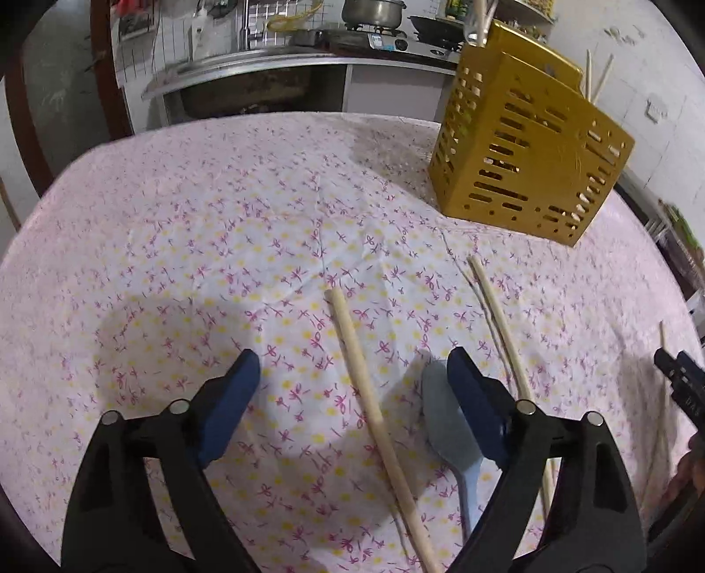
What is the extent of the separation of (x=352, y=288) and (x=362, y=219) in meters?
0.055

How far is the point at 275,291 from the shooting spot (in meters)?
0.136

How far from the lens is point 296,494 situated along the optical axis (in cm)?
8.2

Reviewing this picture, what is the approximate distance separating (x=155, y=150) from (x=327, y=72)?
0.746 meters

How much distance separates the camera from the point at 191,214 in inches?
6.38

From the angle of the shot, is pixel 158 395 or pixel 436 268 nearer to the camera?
pixel 158 395

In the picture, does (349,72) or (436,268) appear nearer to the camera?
(436,268)

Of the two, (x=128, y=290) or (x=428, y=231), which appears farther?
(x=428, y=231)

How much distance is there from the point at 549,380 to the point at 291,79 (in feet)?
3.083

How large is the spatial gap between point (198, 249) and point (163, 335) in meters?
0.058

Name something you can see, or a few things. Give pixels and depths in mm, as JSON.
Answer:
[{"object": "yellow slotted utensil holder", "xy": [527, 163], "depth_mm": 148}, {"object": "thinner chopstick", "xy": [502, 335], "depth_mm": 135}, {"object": "thick wooden chopstick", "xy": [374, 414], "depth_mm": 106}, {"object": "light blue spoon", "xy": [449, 436], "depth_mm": 100}]

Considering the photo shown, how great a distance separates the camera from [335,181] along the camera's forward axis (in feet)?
0.647

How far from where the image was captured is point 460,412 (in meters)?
0.107

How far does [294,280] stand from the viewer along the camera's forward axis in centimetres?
14.1

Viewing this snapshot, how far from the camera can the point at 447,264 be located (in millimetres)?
161

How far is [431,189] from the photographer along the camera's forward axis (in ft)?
0.694

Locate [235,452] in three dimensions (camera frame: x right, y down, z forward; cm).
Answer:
(-4.8, 7.1, 8.8)

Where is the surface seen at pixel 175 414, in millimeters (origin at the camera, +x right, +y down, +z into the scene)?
(-53, 40, 61)
